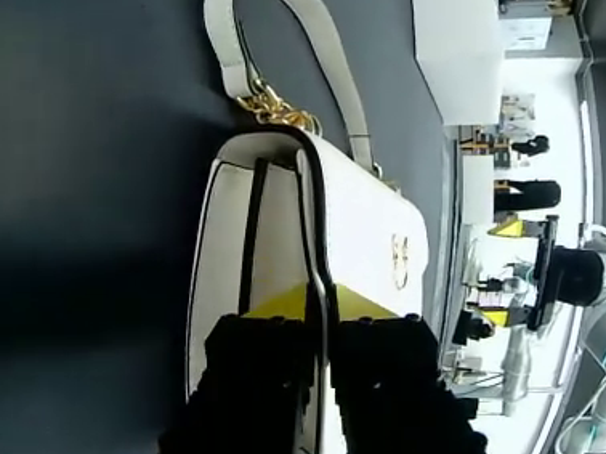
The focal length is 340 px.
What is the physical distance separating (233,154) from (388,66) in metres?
0.298

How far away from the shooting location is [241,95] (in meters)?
0.139

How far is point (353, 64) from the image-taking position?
264 millimetres

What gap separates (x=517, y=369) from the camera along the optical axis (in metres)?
1.532

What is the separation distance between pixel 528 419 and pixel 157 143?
5.819 meters

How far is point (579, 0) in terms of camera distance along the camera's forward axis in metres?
2.645

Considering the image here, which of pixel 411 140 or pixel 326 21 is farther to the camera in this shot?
pixel 411 140

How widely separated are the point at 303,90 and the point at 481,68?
1.341 feet

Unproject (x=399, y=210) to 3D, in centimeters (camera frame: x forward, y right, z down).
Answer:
(19.5, 5.7, -0.9)

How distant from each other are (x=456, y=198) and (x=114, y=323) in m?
1.299

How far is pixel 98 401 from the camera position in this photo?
9.6cm

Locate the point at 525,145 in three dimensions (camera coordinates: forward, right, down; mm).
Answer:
(3947, 3133, -1033)

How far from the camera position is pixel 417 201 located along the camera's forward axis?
1.680 ft

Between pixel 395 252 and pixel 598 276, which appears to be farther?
pixel 598 276

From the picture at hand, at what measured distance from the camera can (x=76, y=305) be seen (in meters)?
0.091

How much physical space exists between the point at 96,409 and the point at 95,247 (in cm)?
6.2

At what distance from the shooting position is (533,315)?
339 millimetres

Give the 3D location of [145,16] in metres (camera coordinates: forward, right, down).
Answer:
(0.098, -0.060, -0.074)

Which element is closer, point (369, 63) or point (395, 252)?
point (395, 252)

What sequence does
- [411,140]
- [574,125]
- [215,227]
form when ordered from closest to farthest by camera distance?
[215,227], [411,140], [574,125]

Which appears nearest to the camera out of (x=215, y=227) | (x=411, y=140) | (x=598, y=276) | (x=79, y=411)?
(x=79, y=411)

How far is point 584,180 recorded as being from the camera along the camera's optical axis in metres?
3.690

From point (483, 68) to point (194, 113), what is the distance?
494mm
